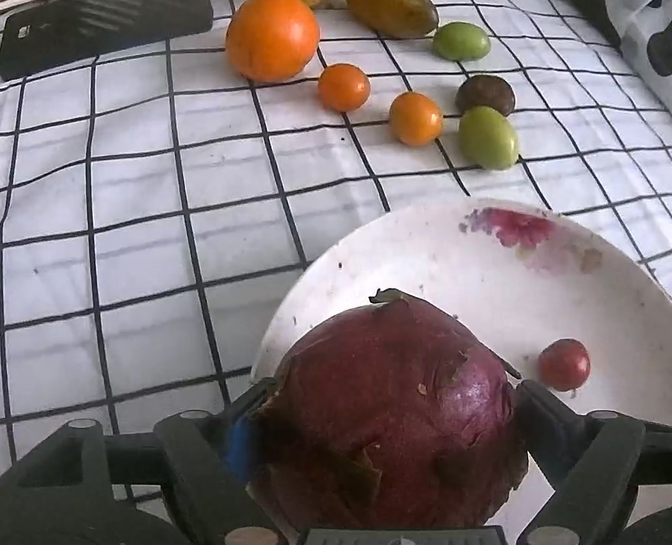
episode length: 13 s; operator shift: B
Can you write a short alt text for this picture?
A black gripper closes around a big dark red fruit at a plate, with smaller fruits on a checked cloth behind.
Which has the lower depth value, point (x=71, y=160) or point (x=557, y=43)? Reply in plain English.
Going with point (x=71, y=160).
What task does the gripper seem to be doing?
Grasping a large dark red fruit
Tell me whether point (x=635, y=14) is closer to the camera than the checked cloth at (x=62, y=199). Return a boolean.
false
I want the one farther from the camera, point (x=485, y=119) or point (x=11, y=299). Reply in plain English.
My answer is point (x=485, y=119).
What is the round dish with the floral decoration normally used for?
It is normally used for holding or serving food.
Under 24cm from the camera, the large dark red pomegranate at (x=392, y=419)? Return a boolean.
true
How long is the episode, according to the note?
13 s
